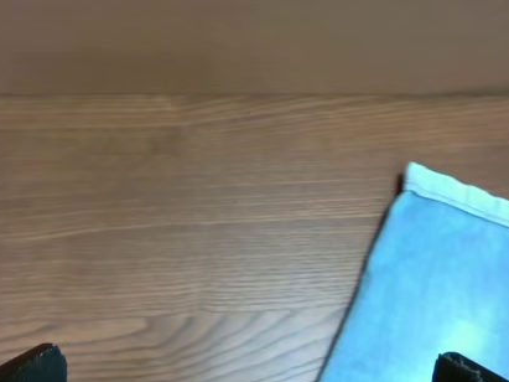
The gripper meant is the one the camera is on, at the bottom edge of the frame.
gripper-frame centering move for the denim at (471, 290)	22 cm to the right, 16 cm down
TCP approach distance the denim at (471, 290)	26 cm
